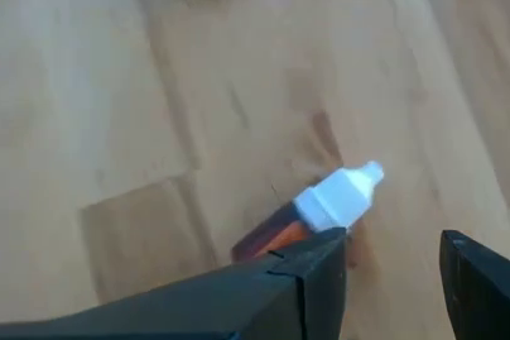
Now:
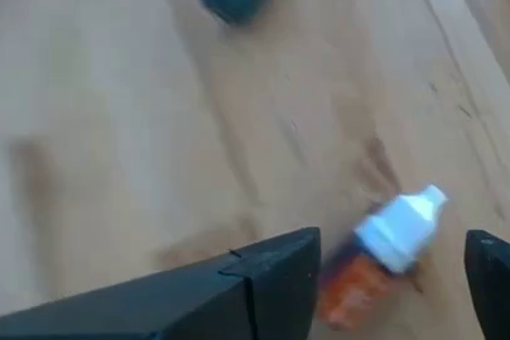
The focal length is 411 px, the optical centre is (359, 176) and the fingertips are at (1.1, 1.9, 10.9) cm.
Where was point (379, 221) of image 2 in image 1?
[318, 193]
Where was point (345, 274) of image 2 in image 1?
[277, 239]
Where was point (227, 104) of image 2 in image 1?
[174, 63]
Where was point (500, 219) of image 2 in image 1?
[435, 201]
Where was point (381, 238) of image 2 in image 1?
[319, 210]
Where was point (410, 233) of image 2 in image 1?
[349, 207]
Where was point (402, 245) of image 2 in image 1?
[337, 216]
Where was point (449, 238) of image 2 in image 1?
[384, 215]
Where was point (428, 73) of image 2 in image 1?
[381, 55]
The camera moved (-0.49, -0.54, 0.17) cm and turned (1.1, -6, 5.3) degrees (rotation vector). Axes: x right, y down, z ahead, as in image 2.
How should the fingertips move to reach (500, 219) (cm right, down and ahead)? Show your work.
Same point in image 1: (435, 201)
Lens distortion: small
With the camera's turn undone = (435, 201) rotated by (-1.1, 6, -5.3) degrees = (483, 200)
Shift in y = 200 - 219 = -19 px
Pixels from centre = 200 - 176 = 24 px
Depth = (focal length · move down - pixels from centre · move ahead) / shift = (411 · (-0.54) - 24 · 0.17) / (-19) = (-221.94 - 4.08) / (-19) = -226.02 / (-19) = 11.9 cm
Right of the camera = (x - centre x) · depth / focal length = (500 - 359) · 11.9 / 411 = 4.1 cm
Down from the camera = (y - centre y) · depth / focal length = (219 - 176) · 11.9 / 411 = 1.2 cm
Offset = (right, down, depth) - fingertips = (4.1, 1.2, 11.9) - (1.1, 1.9, 10.9) = (3.0, -0.7, 1.0) cm
Is that point where the fingertips would close? maybe
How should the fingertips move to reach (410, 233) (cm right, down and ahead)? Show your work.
Same point in image 1: (349, 207)
Lens distortion: small
With the camera's turn undone = (349, 207) rotated by (-1.1, 6, -5.3) degrees = (395, 214)
Shift in y = 214 - 233 = -19 px
Pixels from centre = 214 - 176 = 38 px
Depth = (focal length · move down - pixels from centre · move ahead) / shift = (411 · (-0.54) - 38 · 0.17) / (-19) = (-221.94 - 6.46) / (-19) = -228.4 / (-19) = 12.0 cm
Right of the camera = (x - centre x) · depth / focal length = (410 - 359) · 12.0 / 411 = 1.5 cm
Down from the camera = (y - centre y) · depth / focal length = (233 - 176) · 12.0 / 411 = 1.7 cm
Offset = (right, down, depth) - fingertips = (1.5, 1.7, 12.0) - (1.1, 1.9, 10.9) = (0.4, -0.2, 1.1) cm
Is that point where the fingertips would close? maybe
